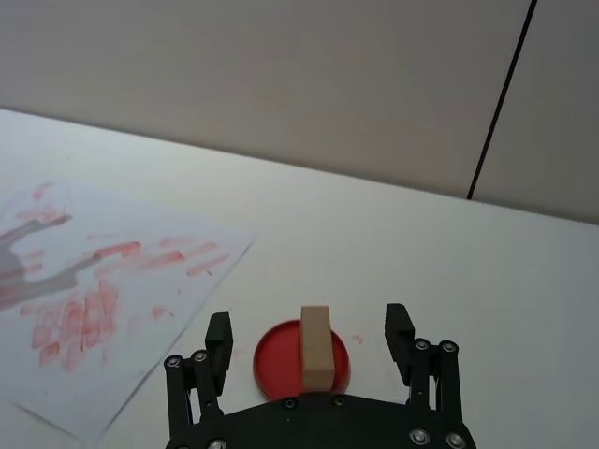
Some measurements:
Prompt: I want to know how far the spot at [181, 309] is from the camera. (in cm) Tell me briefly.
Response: Close to 31.5 centimetres.

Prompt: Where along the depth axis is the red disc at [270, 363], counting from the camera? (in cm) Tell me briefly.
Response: I'd estimate 27.9 centimetres.

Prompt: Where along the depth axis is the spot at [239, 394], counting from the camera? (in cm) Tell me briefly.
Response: Estimated at 26.8 centimetres.

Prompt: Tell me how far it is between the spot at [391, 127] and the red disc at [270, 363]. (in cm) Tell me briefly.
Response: approx 28.9 centimetres

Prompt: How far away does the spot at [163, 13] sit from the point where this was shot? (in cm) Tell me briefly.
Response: About 43.0 centimetres from the camera.

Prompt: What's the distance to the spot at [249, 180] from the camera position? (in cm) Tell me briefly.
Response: Approximately 45.1 centimetres.

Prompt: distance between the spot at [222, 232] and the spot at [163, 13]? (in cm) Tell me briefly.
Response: Just about 27.4 centimetres.

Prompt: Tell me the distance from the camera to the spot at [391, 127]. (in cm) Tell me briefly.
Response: 42.2 centimetres, roughly.

